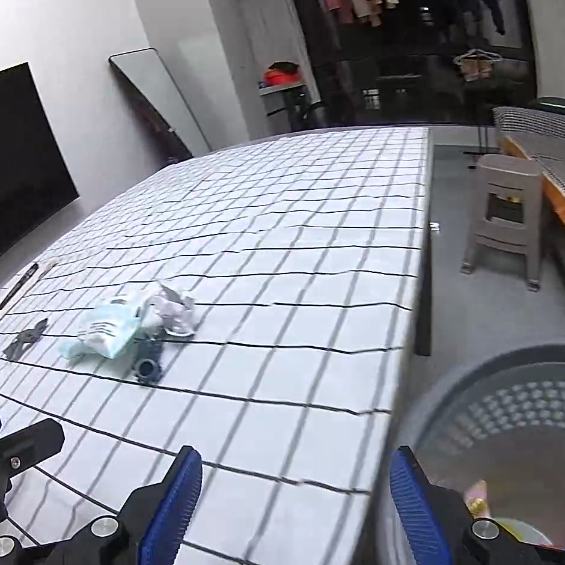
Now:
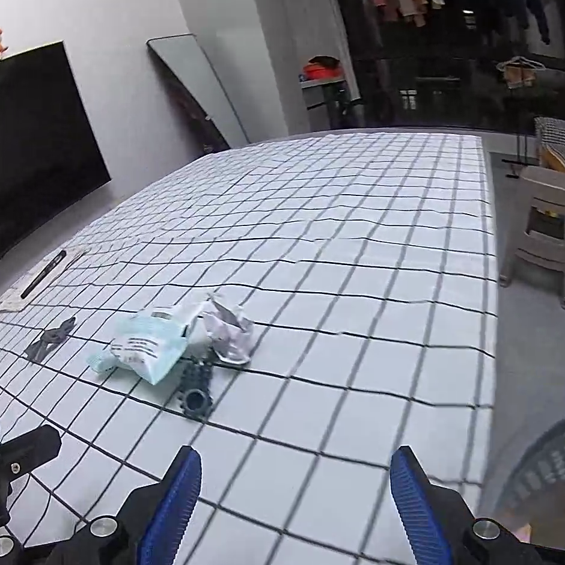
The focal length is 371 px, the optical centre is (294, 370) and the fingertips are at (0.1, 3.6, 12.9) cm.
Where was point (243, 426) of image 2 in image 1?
[186, 385]
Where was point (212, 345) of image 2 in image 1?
[162, 324]
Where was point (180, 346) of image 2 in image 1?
[133, 325]
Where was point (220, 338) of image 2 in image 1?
[167, 314]
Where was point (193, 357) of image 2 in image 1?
[146, 335]
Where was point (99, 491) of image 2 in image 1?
[69, 453]
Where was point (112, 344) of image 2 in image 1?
[79, 334]
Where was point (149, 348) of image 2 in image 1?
[109, 329]
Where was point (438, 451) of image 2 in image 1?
[352, 388]
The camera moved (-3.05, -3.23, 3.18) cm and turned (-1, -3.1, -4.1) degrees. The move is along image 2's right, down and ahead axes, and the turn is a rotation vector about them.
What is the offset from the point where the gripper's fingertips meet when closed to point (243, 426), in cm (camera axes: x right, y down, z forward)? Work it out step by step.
Match in image 1: (186, 385)
Lens distortion: small
Corrected for the turn = (186, 385) rotated by (1, 3.1, 4.1) degrees = (207, 371)
Shift in y = 371 - 426 = -55 px
Pixels from centre = 371 - 370 = 1 px
Depth = (focal length * move down - pixels from centre * move ahead) / shift = (371 * (-3.23) - 1 * 3.18) / (-55) = (-1198.33 - 3.18) / (-55) = -1201.51 / (-55) = 21.8 cm
Right of the camera = (x - centre x) * depth / focal length = (243 - 294) * 21.8 / 371 = -3.0 cm
Down from the camera = (y - centre y) * depth / focal length = (426 - 370) * 21.8 / 371 = 3.3 cm
Offset = (right, down, depth) - fingertips = (-3.0, 3.3, 21.8) - (0.1, 3.6, 12.9) = (-3.1, -0.3, 8.9) cm
Is that point where the fingertips would close? no
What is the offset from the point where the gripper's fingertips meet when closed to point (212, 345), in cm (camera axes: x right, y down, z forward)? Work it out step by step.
Match in image 1: (162, 324)
Lens distortion: too large to triangulate
Depth by eye ~ 25.7 cm
Right of the camera = (x - centre x) * depth / focal length = (212 - 294) * 25.7 / 371 = -5.7 cm
Down from the camera = (y - centre y) * depth / focal length = (345 - 370) * 25.7 / 371 = -1.7 cm
Offset = (right, down, depth) - fingertips = (-5.7, -1.7, 25.7) - (0.1, 3.6, 12.9) = (-5.8, -5.3, 12.8) cm
Is that point where the fingertips would close? no
